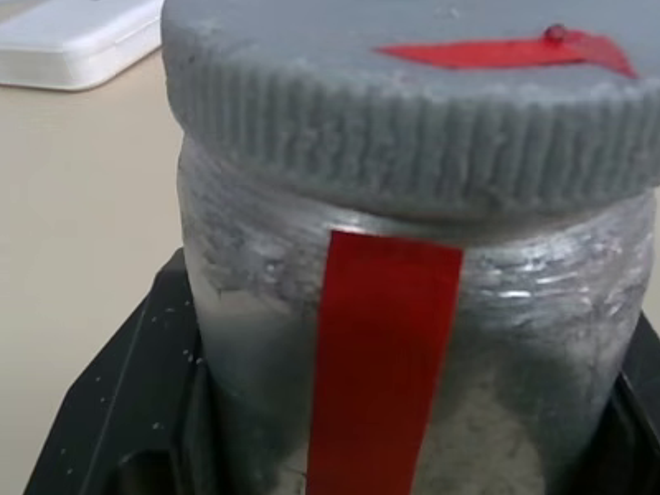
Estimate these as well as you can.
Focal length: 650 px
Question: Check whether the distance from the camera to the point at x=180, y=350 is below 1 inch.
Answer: No

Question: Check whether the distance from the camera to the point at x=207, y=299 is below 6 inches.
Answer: Yes

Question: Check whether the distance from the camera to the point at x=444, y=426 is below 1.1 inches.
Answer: No

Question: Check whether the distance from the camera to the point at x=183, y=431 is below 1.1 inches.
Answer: No

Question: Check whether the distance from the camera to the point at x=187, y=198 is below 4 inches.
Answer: Yes

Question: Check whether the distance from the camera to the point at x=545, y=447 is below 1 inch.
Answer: No

